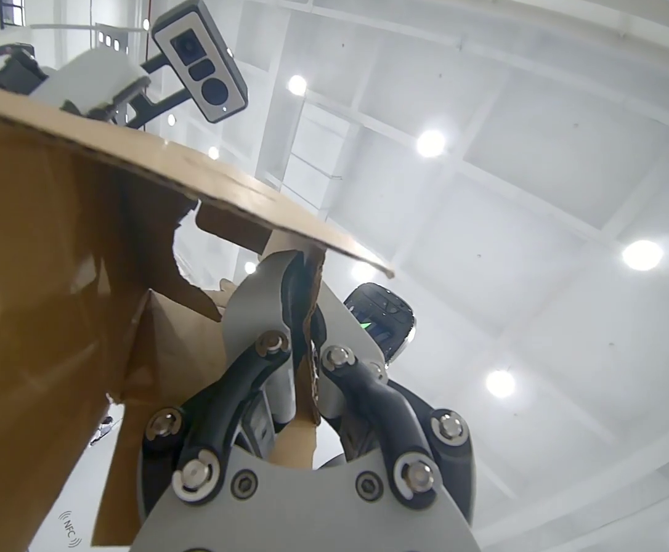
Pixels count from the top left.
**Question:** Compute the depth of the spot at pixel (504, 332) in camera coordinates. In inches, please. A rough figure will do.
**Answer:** 289

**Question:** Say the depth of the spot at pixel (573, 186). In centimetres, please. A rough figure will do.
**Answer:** 611

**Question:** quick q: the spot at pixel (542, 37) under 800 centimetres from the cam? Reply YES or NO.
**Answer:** YES

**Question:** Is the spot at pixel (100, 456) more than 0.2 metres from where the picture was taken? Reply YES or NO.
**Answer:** YES

